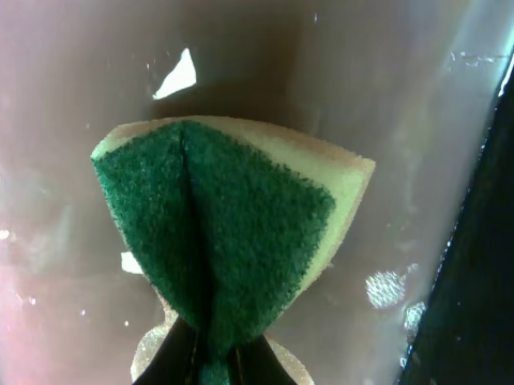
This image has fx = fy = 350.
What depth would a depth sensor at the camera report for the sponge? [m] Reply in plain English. Close to 0.071 meters.
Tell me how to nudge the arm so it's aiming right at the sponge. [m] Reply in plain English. 0.004 meters to the right and 0.041 meters up to line up with the sponge.
